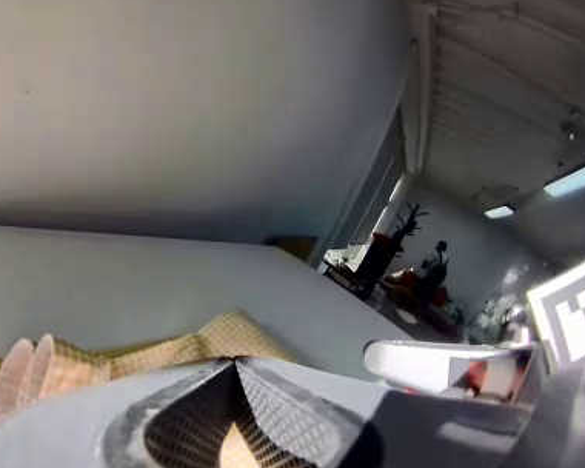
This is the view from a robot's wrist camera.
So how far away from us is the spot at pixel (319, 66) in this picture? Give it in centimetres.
Estimated at 74.1 centimetres.
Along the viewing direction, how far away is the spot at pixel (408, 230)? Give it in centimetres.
333.5 centimetres, roughly.
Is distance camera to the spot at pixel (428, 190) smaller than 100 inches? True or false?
False.
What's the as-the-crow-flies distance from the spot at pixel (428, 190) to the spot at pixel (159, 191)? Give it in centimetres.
About 540.8 centimetres.
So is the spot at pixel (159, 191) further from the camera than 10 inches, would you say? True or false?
True.
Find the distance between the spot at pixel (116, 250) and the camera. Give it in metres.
Looks like 0.312 metres.
